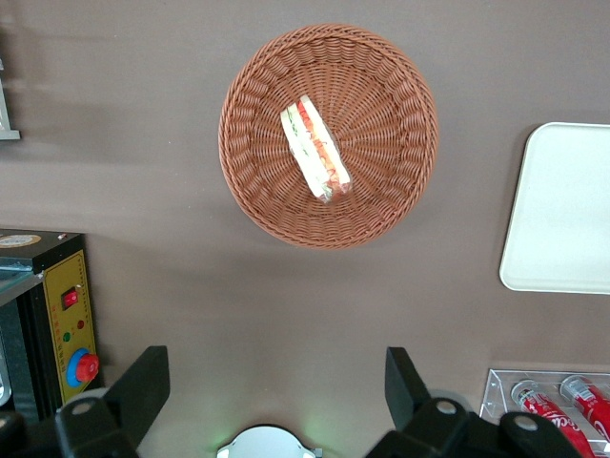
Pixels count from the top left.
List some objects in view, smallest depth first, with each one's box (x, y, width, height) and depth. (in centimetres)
1. wrapped sandwich: [280, 95, 72, 108]; 45.6 cm
2. black yellow machine: [0, 229, 101, 195]; 51.0 cm
3. brown wicker basket: [219, 24, 218, 225]; 52.0 cm
4. white tray: [499, 122, 111, 172]; 58.5 cm
5. red soda can: [560, 375, 50, 67]; 63.3 cm
6. red soda can: [511, 380, 84, 78]; 64.4 cm
7. clear plastic container: [479, 369, 131, 88]; 67.6 cm

